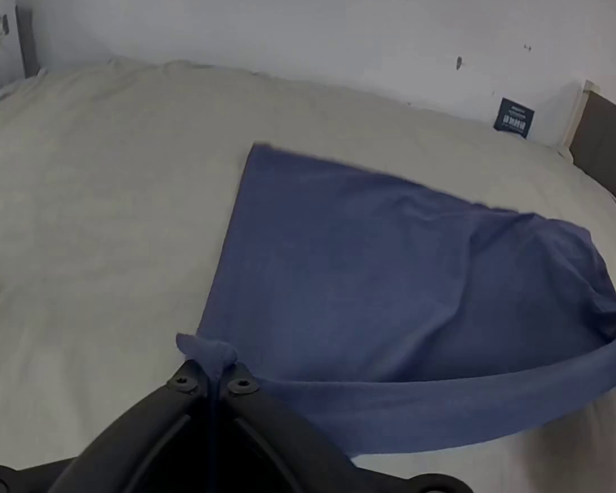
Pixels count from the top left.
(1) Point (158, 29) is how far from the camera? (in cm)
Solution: 83.1 cm
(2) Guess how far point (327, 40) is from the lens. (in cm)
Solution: 89.8 cm
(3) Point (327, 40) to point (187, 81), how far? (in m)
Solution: 0.489 m
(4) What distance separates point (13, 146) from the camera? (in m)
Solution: 0.345 m
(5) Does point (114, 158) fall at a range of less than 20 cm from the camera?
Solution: no
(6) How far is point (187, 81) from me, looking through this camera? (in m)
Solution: 0.703 m
